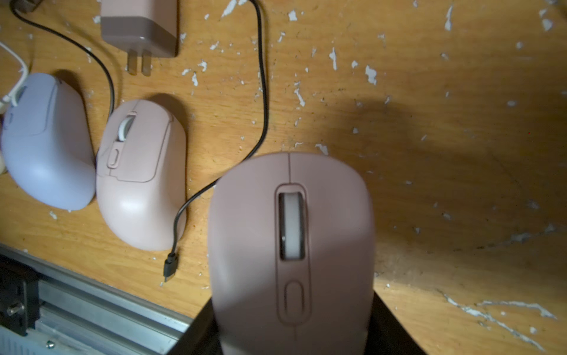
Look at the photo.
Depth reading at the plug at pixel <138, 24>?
Approximately 0.125m.
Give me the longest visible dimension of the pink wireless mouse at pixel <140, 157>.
About 0.100m.
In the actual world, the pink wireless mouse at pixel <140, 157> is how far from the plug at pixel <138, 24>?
They're about 0.078m apart.
